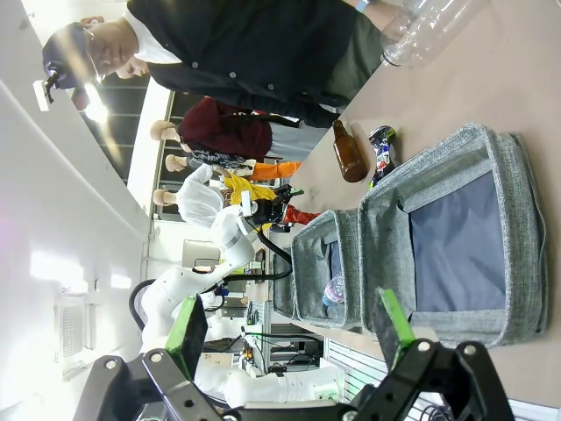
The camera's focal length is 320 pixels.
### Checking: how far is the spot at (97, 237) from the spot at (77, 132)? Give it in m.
1.348 metres

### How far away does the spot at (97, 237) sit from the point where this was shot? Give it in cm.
340.5 centimetres

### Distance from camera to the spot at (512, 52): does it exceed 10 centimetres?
yep

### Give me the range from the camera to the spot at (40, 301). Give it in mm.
2018 millimetres

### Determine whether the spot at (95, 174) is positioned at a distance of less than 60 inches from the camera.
nope

